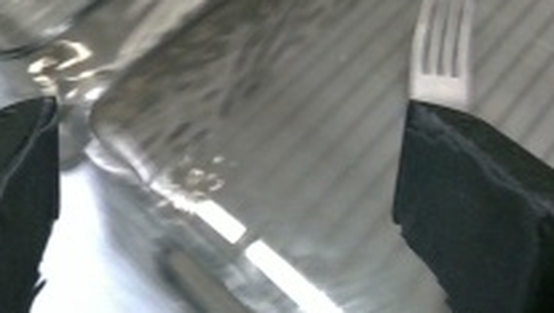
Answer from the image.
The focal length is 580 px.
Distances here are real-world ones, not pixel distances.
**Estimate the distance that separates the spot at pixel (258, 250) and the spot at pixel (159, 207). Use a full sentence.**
The spot at pixel (159, 207) lies at a distance from the spot at pixel (258, 250) of about 7.9 cm.

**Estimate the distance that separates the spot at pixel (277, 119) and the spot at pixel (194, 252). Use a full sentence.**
The spot at pixel (194, 252) lies at a distance from the spot at pixel (277, 119) of about 10.9 cm.

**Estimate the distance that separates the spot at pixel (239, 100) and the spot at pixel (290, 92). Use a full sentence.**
The spot at pixel (290, 92) lies at a distance from the spot at pixel (239, 100) of about 2.3 cm.

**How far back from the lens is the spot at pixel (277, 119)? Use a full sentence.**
The spot at pixel (277, 119) has a depth from the camera of 23.6 cm.

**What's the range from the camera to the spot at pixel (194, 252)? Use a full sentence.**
The scene depth at the spot at pixel (194, 252) is 13.5 cm.

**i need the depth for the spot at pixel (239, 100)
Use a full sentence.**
The z-distance from the camera to the spot at pixel (239, 100) is 23.3 cm.

